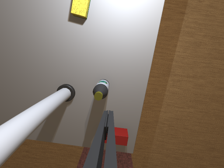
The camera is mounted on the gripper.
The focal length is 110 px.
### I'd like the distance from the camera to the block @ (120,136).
Seen from the camera, the block @ (120,136) lies at a depth of 566 mm.

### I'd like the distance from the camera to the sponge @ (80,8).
Seen from the camera, the sponge @ (80,8) lies at a depth of 477 mm.

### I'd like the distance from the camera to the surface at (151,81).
Seen from the camera, the surface at (151,81) lies at a depth of 1499 mm.

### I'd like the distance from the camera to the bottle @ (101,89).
Seen from the camera, the bottle @ (101,89) lies at a depth of 430 mm.

